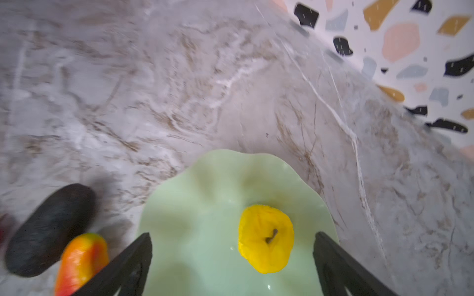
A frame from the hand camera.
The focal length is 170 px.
**Question:** Someone wants to drag the elongated red-orange fruit at pixel (x=84, y=258) to the pale green fruit bowl at pixel (x=193, y=210). Do they drag it right or left in the picture?
**Answer:** right

**Question:** Would the gripper be moving away from the lumpy yellow fruit at pixel (x=265, y=226) if it traveled left?
**Answer:** yes

**Question:** Which horizontal direction does the pale green fruit bowl at pixel (x=193, y=210) take toward the dark oval fruit at pixel (x=60, y=219) in this image, right or left?
**Answer:** left

